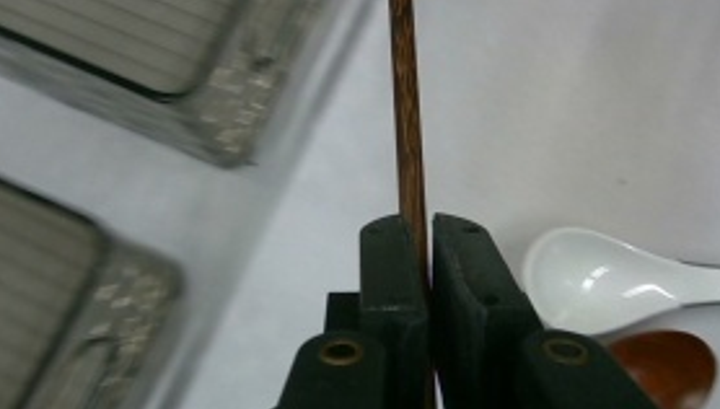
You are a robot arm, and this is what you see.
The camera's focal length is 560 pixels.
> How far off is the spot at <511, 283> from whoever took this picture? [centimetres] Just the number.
8.1
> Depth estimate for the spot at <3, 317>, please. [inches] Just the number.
9.2
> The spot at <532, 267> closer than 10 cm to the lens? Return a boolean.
False
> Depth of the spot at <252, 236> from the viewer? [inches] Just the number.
9.5
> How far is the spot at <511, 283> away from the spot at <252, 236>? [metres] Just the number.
0.174
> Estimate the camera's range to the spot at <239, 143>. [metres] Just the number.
0.233
